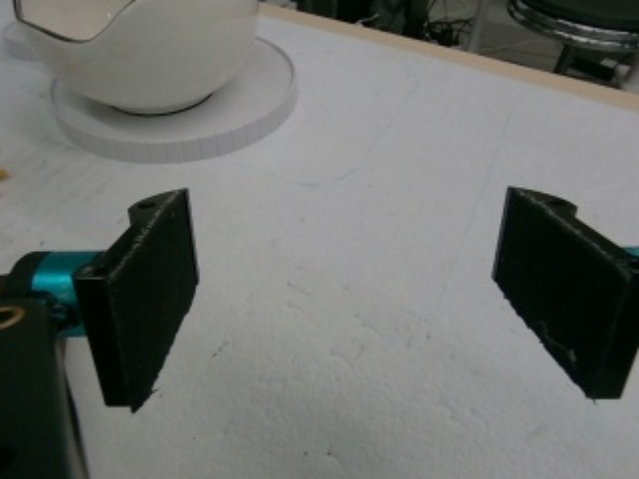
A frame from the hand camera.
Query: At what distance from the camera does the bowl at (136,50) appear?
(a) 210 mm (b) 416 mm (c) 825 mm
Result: (a) 210 mm
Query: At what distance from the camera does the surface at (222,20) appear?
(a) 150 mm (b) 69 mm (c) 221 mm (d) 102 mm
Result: (c) 221 mm
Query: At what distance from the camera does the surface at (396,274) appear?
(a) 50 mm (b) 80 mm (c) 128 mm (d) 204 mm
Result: (d) 204 mm
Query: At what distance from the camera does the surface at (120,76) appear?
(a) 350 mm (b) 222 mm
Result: (b) 222 mm
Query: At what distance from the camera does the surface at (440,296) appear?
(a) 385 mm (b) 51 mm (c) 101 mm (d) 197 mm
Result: (d) 197 mm
